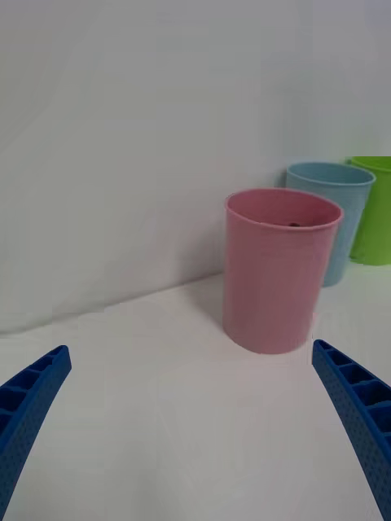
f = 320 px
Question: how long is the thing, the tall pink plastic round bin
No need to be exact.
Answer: ~266 millimetres

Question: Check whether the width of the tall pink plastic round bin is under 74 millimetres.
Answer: No

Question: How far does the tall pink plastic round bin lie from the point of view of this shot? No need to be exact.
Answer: ~421 millimetres

